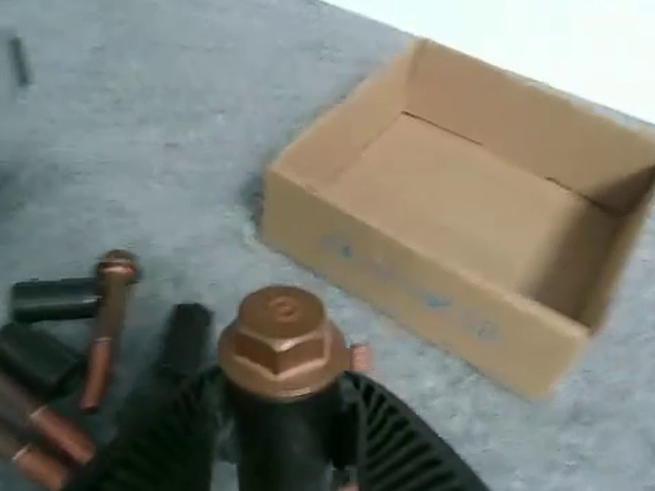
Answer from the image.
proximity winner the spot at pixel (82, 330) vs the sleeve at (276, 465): The sleeve at (276, 465).
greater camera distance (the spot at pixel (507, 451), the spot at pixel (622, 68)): The spot at pixel (622, 68).
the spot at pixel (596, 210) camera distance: 0.36 meters.
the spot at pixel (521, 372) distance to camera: 0.26 meters.
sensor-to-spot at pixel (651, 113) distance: 0.43 meters.
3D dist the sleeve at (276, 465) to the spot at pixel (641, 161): 0.29 meters.
